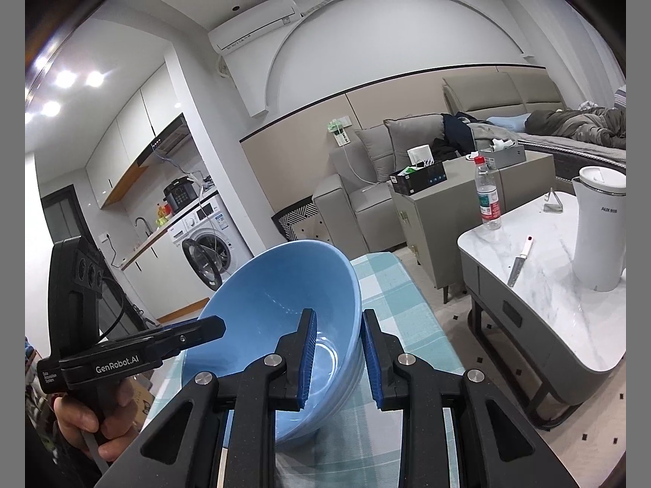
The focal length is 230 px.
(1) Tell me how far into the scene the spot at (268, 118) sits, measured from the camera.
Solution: approx. 1.74m
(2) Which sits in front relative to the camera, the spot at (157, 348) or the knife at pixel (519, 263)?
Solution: the spot at (157, 348)
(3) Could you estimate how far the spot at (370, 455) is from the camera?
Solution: approx. 0.19m
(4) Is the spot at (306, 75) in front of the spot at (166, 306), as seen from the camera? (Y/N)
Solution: Y
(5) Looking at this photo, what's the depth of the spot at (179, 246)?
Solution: approx. 1.60m
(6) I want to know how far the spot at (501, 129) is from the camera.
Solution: approx. 1.03m
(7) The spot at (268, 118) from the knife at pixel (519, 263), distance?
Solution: approx. 2.12m
